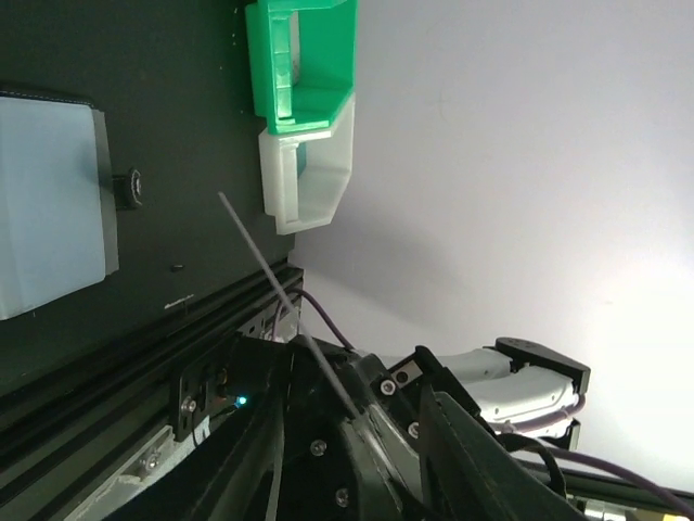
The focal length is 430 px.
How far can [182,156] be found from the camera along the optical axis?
0.322 metres

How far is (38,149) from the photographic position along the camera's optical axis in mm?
190

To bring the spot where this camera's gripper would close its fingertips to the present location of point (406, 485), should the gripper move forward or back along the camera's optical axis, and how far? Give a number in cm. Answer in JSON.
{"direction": "forward", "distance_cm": 5.5}

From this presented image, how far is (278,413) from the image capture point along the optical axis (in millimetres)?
90

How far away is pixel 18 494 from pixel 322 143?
50.1 centimetres

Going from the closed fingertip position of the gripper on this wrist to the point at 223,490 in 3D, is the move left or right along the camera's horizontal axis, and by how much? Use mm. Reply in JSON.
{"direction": "left", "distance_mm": 17}

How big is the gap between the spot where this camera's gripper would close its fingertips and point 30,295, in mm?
181

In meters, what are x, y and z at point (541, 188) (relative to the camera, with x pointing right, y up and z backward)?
(0.300, 0.118, -0.658)

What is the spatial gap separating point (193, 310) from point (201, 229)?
0.243ft

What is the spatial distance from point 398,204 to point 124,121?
49.5cm

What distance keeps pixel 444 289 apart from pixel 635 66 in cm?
42.8

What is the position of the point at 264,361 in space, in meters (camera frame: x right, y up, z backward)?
(-0.082, -0.095, -0.415)

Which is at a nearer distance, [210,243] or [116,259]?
[116,259]

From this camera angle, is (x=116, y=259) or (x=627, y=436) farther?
(x=627, y=436)

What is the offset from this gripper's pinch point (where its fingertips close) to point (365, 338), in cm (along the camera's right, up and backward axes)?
(3.0, -9.7, -65.5)

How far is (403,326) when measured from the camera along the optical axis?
2.422 feet

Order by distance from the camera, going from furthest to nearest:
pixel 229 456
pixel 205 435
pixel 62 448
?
pixel 205 435 > pixel 62 448 > pixel 229 456

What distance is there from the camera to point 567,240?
2.183 feet

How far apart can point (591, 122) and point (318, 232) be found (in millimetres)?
454

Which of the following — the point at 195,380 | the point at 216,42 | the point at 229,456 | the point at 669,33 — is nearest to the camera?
the point at 229,456

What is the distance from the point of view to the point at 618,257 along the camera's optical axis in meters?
0.656

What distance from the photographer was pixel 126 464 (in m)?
0.299

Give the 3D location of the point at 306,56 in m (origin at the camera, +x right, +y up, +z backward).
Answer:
(-0.053, 0.262, -0.537)

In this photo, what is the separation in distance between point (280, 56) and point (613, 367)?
0.684m

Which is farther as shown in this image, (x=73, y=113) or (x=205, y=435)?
(x=205, y=435)

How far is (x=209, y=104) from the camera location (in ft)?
1.149

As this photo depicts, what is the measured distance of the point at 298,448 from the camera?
0.179 m
